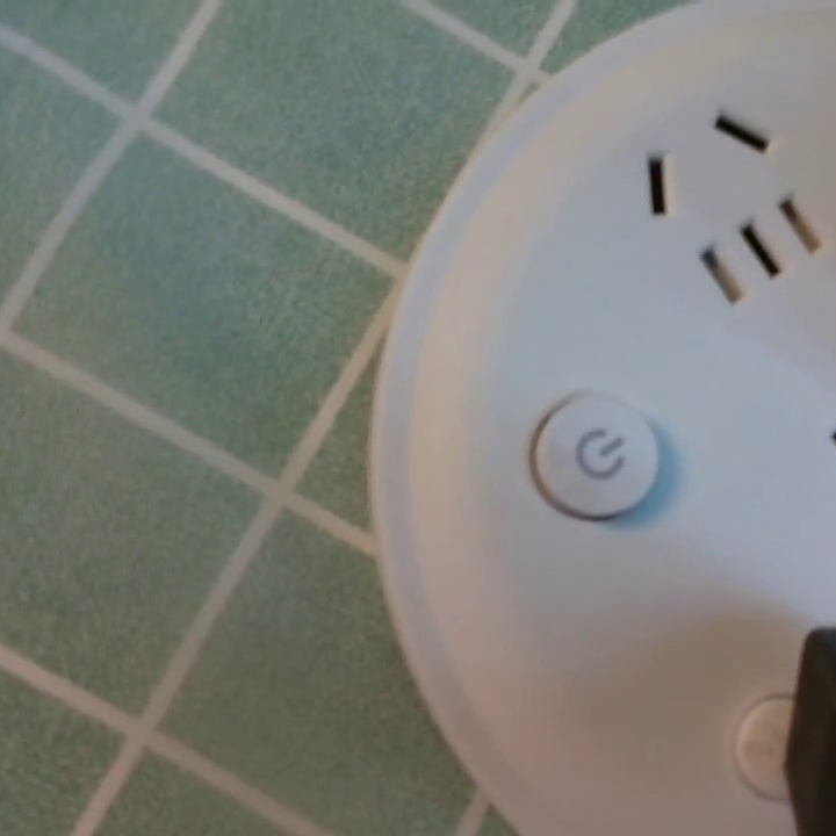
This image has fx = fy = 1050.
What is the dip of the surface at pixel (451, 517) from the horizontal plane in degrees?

17

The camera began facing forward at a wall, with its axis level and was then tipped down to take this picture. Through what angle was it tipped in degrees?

82

